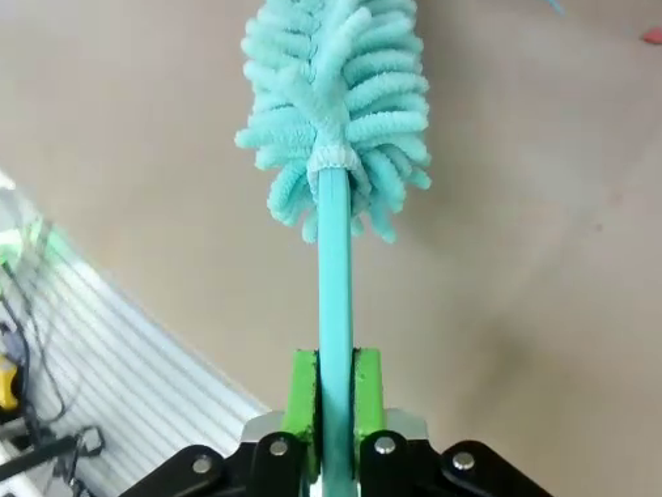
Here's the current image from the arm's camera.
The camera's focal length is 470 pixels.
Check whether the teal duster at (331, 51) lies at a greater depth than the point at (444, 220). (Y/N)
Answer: N
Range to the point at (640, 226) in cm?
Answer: 27.6
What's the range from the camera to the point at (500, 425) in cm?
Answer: 31.9
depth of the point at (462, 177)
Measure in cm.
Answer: 32.0
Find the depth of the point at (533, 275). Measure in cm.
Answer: 30.6
